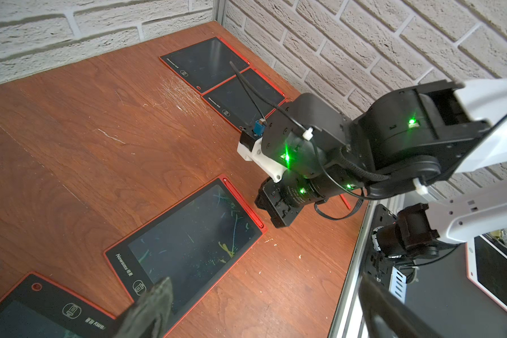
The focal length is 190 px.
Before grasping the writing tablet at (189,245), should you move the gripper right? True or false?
false

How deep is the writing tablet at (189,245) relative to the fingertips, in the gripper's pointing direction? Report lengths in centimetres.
17.1

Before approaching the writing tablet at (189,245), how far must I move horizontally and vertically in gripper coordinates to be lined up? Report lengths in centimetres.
13.0 left, 15.5 down

